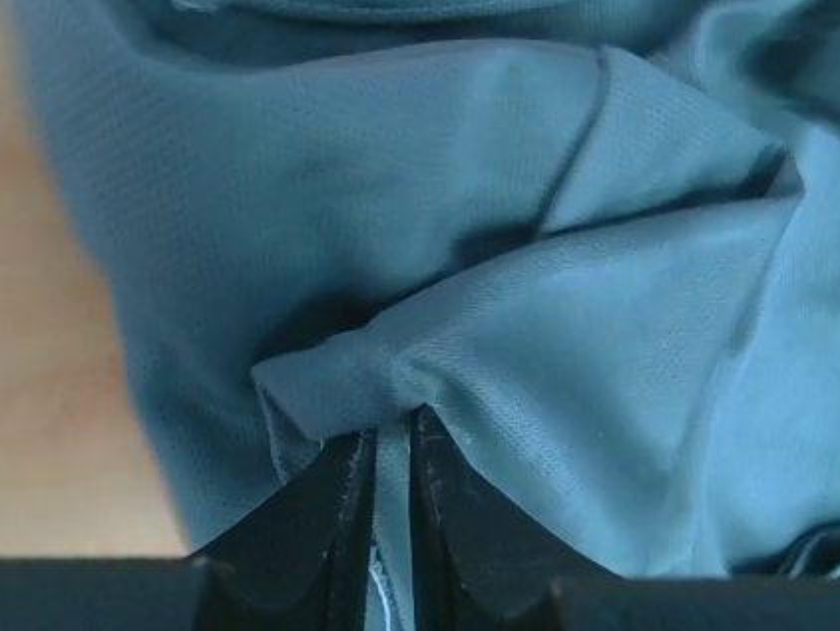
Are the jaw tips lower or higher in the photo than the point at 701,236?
lower
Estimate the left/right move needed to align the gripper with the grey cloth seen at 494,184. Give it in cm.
right: 1.8 centimeters
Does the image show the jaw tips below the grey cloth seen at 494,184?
yes
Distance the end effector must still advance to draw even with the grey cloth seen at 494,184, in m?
0.024 meters
